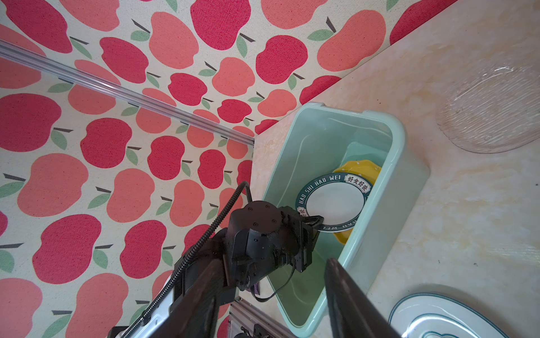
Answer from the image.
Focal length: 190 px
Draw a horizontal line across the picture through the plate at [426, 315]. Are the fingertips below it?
No.
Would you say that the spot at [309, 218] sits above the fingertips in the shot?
Yes.
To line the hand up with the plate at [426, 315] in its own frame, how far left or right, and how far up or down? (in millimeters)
The sideways and vertical offset from the gripper's axis to the plate at [426, 315] is 264 millimeters to the right and 276 millimeters down.
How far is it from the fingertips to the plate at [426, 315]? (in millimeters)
The plate at [426, 315] sits 398 millimeters from the gripper's fingertips.
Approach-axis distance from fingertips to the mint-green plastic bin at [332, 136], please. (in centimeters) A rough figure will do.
Projected onto the approach axis, the distance from the fingertips to the mint-green plastic bin at [332, 136] comes to 41 centimeters.
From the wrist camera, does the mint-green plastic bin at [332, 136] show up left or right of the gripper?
The lateral correction needed for the mint-green plastic bin at [332, 136] is to the right.
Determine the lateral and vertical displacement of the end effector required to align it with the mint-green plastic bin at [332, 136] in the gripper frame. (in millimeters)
The alignment correction needed for the mint-green plastic bin at [332, 136] in the gripper's frame is 163 millimeters to the right and 81 millimeters down.
